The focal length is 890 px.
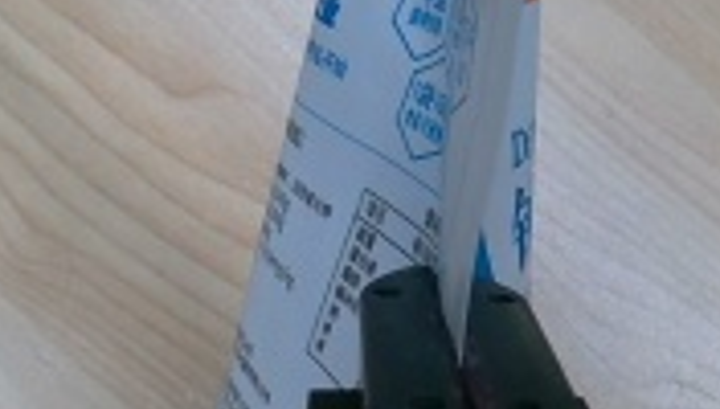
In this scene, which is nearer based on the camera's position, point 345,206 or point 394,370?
point 394,370

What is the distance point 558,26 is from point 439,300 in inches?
7.03

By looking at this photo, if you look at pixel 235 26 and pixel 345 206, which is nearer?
pixel 345 206

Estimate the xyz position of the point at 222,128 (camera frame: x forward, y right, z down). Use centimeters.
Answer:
(25.6, -3.9, -2.1)

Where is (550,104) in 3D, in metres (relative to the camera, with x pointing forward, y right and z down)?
(0.266, 0.056, -0.029)

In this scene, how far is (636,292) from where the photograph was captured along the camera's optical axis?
25.5 cm

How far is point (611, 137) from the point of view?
265 mm

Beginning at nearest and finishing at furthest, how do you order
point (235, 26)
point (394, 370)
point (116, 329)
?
point (394, 370), point (116, 329), point (235, 26)

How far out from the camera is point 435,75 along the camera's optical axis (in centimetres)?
12.6

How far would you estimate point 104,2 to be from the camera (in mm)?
262

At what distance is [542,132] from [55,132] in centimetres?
13.8

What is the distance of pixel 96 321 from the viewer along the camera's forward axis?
241mm

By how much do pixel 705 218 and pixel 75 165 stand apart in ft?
0.595

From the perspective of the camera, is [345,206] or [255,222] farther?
[255,222]

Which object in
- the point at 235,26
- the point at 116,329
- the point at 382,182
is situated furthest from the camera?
the point at 235,26

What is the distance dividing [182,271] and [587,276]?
11.5 cm

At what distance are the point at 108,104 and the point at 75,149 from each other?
1.6 centimetres

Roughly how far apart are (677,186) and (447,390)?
201 millimetres

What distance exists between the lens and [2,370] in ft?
0.773

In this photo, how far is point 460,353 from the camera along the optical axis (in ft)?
0.307

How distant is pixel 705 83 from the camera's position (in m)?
0.272

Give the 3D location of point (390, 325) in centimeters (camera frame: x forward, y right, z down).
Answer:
(9.9, 0.3, 1.4)

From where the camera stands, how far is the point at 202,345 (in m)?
0.241
